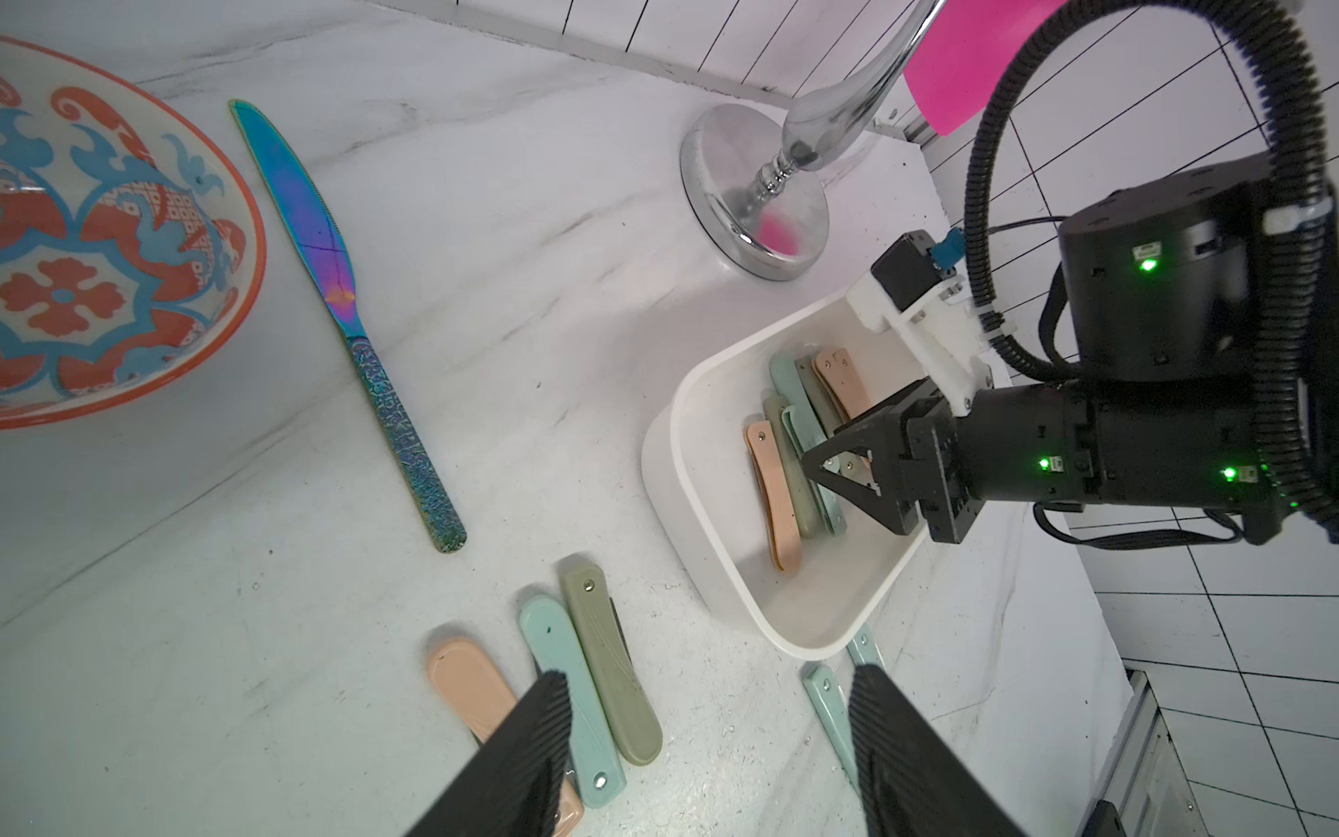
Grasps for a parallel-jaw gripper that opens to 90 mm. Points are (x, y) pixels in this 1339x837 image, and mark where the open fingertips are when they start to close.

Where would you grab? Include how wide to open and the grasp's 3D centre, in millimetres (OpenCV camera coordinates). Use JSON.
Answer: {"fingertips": [[432, 608], [509, 743]], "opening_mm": 67, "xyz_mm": [-101, 108, 213]}

